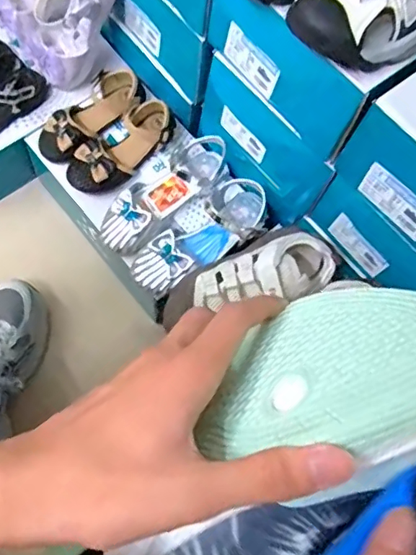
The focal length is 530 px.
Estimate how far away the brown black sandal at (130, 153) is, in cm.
75.1
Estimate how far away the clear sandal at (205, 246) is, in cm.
69.8
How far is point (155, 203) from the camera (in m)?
0.684
